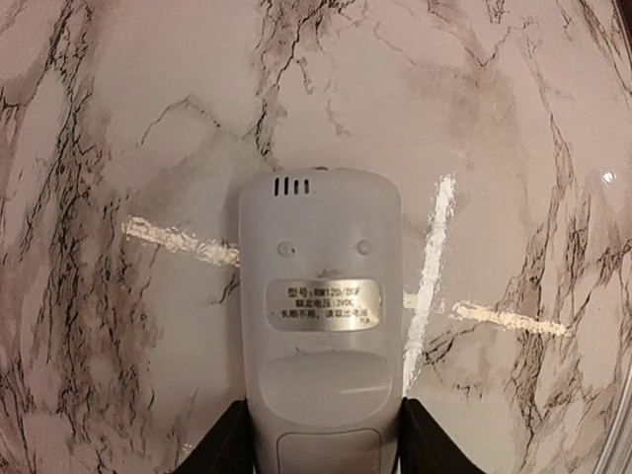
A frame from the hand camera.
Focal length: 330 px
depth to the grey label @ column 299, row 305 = 8 cm.
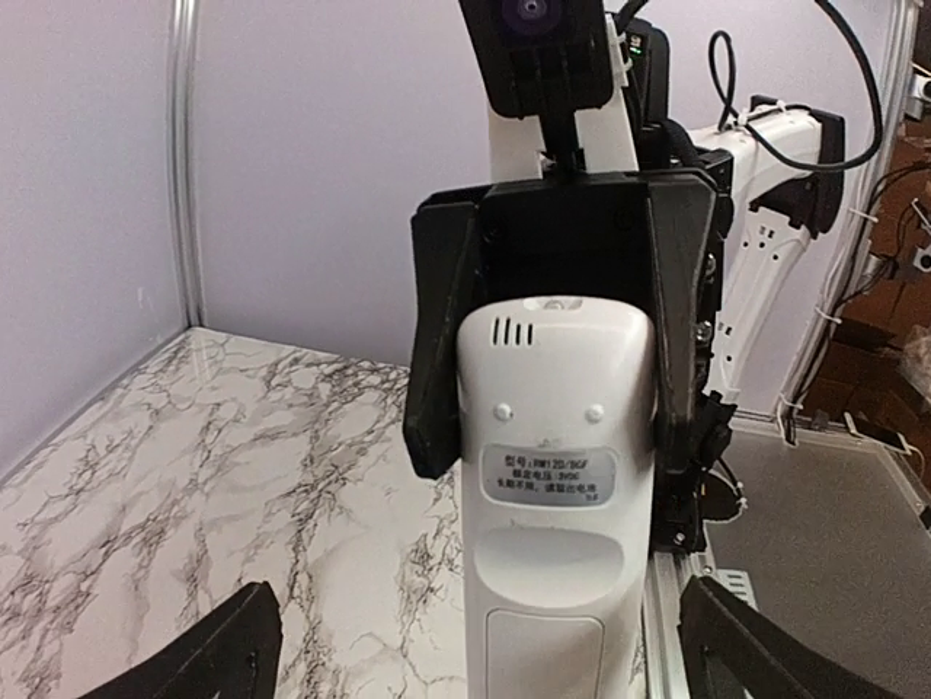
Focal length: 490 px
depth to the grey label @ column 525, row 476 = 10 cm.
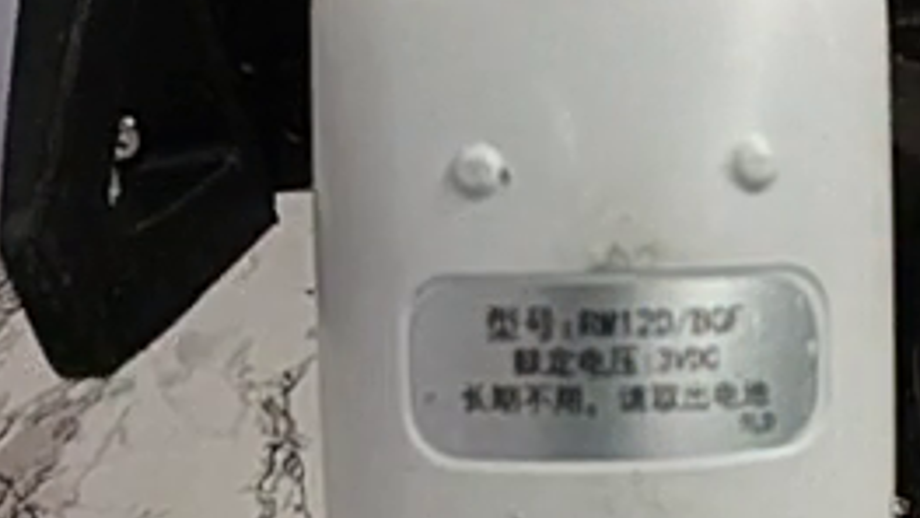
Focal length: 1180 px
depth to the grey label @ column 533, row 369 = 8 cm.
